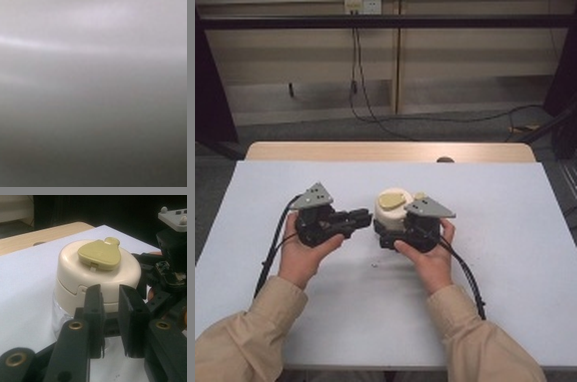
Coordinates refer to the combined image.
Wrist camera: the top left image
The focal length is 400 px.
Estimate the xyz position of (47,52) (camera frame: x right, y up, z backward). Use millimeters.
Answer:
(-5, 5, -44)

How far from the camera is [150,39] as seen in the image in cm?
4.5

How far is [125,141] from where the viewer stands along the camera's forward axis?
0.044 m

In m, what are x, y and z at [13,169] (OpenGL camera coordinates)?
(-0.009, -0.009, -0.047)

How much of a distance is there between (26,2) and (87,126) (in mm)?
17

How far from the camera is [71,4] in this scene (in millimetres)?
47

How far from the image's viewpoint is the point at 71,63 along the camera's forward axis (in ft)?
0.144

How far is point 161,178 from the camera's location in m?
0.046

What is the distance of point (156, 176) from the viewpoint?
46 mm

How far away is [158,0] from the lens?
47mm

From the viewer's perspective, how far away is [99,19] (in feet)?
0.151

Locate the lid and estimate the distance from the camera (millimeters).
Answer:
[132, 69], 43 millimeters
